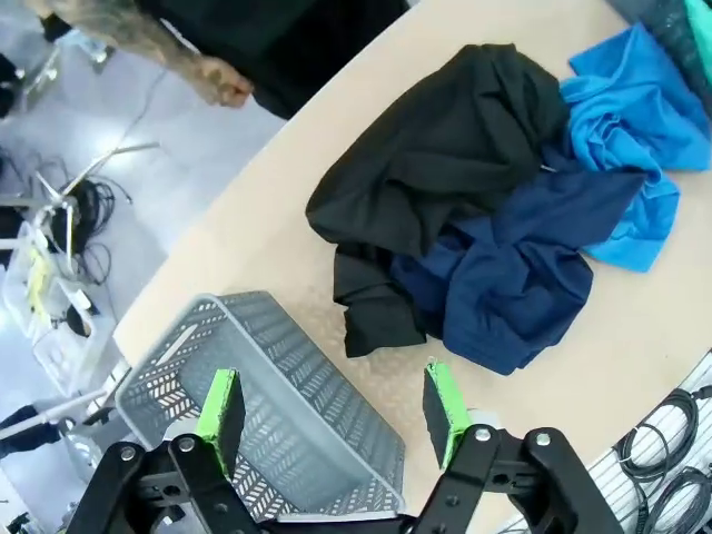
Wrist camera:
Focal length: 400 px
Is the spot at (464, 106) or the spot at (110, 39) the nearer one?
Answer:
The spot at (464, 106)
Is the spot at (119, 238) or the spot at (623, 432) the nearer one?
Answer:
The spot at (623, 432)
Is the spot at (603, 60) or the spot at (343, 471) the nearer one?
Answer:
The spot at (603, 60)
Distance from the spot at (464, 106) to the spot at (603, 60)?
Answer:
24.6 centimeters
